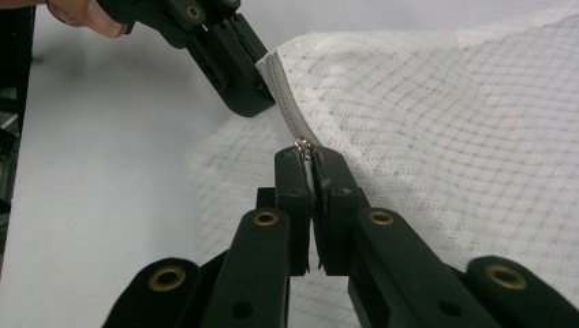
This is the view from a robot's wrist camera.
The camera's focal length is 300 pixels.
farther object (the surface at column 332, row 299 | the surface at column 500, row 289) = The surface at column 332, row 299.
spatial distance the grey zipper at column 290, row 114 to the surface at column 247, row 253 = 6.9 cm.
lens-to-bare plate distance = No bare plate in view.
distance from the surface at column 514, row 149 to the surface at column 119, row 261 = 19.6 cm.
